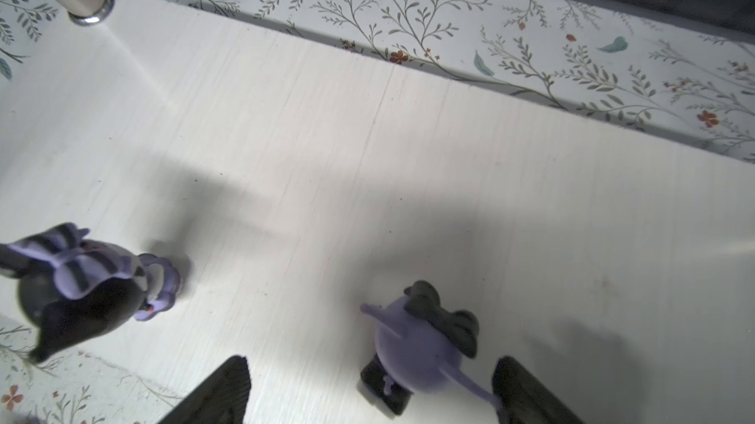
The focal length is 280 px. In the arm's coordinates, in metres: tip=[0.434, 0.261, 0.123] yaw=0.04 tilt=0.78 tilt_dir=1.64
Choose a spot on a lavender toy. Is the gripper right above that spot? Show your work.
Lavender toy: pixel (419, 353)
Going straight down, the gripper lands at: (371, 356)
Offset right in the picture ≈ 0.017 m
Offset up in the picture ≈ 0.004 m
Picture right, in the arm's axes = (cos(yaw), sin(yaw)) = (cos(0.04), sin(0.04)) = (0.999, 0.040)
Picture up, in the arm's axes = (-sin(yaw), cos(yaw)) = (-0.040, 0.999)
Move = offset right × picture right + offset up × picture up = 0.017 × (0.999, 0.040) + 0.004 × (-0.040, 0.999) = (0.017, 0.005) m
New position = tip + move = (0.434, 0.261) + (0.017, 0.005) = (0.451, 0.266) m
Distance to move = √(0.017² + 0.005²) = 0.018 m
Lined up (within 0.02 m)? 0.018 < 0.02, so yes
